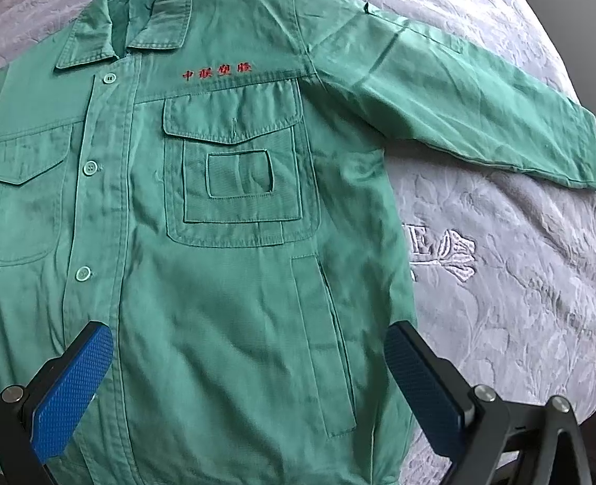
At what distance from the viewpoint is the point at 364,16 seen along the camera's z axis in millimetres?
312

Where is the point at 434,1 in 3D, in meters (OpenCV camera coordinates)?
(0.216, -0.341, 0.344)

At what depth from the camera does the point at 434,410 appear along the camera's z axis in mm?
80

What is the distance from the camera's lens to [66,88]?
0.887 feet

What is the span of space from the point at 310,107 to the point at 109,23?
289mm

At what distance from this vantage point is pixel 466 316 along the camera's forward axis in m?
0.249

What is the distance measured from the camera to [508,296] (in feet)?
0.846

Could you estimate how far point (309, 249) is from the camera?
0.250 meters

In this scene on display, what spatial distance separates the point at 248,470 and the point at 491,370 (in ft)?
0.730

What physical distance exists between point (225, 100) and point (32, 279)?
0.827 ft

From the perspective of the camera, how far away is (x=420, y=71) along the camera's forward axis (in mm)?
302

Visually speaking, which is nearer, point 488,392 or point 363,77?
point 488,392

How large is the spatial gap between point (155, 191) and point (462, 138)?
0.301 metres

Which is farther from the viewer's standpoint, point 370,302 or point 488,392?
point 370,302

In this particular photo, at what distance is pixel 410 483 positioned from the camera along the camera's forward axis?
0.208 metres

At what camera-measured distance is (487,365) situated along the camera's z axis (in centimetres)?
24.2

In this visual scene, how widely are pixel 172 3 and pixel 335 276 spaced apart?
14.33 inches

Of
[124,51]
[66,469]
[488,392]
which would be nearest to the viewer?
[488,392]

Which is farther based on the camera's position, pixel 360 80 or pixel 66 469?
pixel 360 80

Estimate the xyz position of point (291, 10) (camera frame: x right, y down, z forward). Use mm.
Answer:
(3, -265, 305)

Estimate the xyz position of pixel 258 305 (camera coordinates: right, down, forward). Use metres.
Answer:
(-0.028, 0.046, 0.235)

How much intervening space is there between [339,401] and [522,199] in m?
0.275

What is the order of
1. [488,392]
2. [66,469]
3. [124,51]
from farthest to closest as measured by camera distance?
[124,51] → [66,469] → [488,392]
